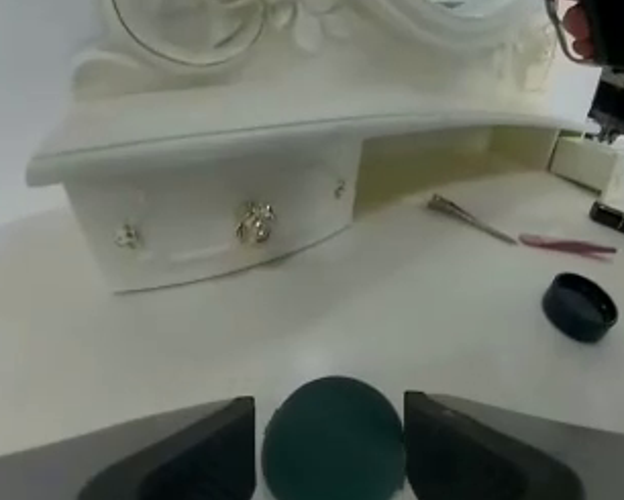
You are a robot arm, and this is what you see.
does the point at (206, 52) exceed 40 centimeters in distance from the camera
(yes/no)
No.
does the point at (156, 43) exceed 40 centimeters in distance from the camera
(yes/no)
No.
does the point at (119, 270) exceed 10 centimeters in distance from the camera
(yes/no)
Yes.
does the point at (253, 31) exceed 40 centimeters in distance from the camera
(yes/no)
No.
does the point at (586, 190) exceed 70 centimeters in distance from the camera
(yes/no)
No.
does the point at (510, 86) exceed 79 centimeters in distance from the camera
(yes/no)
No.
